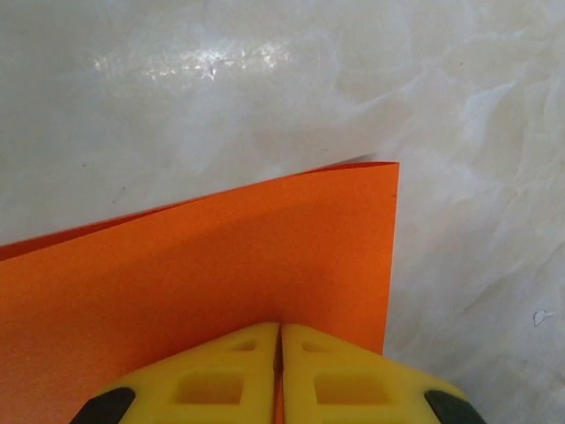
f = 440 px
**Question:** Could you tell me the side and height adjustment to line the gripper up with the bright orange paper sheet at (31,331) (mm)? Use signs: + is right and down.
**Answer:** -38, -23

